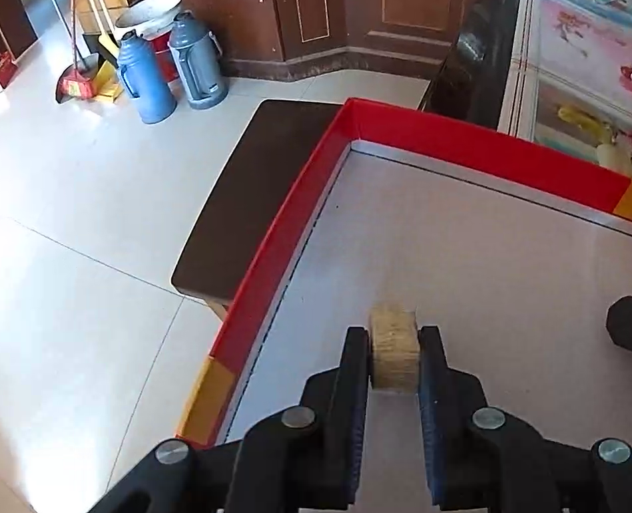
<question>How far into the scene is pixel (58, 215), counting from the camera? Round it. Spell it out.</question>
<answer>one hundred twenty-seven centimetres</answer>
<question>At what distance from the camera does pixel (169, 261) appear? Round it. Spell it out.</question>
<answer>one hundred eleven centimetres</answer>
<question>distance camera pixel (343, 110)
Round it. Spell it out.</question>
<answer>fifteen centimetres</answer>
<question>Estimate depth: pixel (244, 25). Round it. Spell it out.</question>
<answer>one hundred twenty-seven centimetres</answer>
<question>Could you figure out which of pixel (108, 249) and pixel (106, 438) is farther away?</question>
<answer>pixel (108, 249)</answer>
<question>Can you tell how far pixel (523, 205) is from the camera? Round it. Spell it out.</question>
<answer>fifteen centimetres</answer>
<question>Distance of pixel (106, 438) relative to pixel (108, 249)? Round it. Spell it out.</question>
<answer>fifty-six centimetres</answer>
